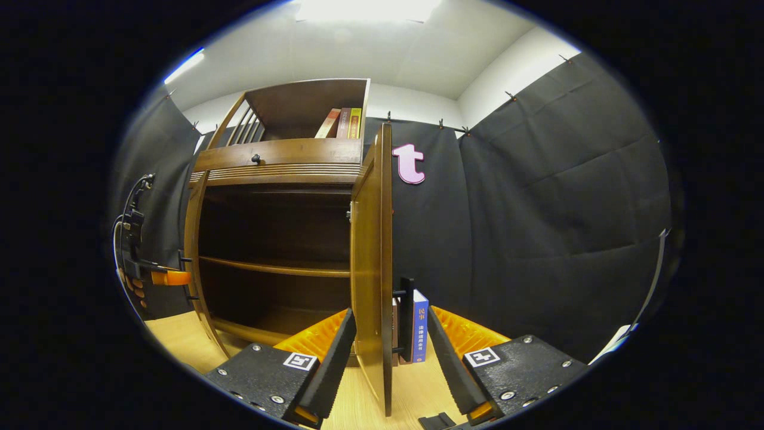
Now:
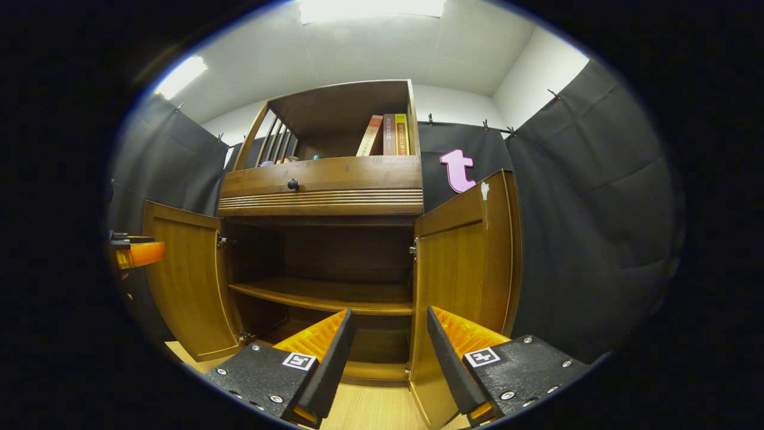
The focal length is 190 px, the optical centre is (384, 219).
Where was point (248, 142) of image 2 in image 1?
[220, 130]
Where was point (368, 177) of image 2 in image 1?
[318, 154]
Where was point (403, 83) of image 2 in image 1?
[363, 82]
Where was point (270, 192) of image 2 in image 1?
[236, 165]
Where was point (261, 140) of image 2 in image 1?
[231, 129]
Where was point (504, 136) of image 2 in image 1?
[458, 135]
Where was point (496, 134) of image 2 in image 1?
[450, 132]
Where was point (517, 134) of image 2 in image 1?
[470, 133]
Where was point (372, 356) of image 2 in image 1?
hidden
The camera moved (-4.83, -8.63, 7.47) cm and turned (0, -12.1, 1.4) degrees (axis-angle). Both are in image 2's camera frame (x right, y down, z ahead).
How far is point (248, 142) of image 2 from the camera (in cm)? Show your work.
In image 1: (220, 130)
Lens distortion: too large to triangulate
Depth ≈ 49.7 cm
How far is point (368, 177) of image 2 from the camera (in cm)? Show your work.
In image 1: (318, 154)
Lens distortion: too large to triangulate
Depth ≈ 40.3 cm
